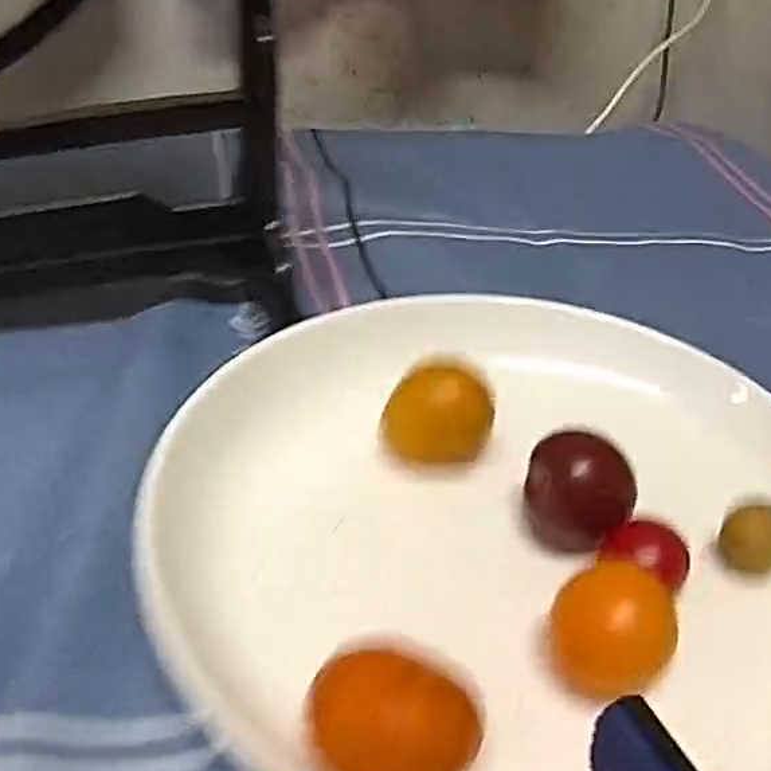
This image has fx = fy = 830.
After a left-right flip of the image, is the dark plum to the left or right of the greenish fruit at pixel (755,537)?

right

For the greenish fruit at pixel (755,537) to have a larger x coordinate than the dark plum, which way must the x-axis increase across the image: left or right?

right

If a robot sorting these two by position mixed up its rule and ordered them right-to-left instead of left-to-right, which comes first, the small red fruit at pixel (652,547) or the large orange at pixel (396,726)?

the small red fruit

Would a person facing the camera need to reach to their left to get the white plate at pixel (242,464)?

no

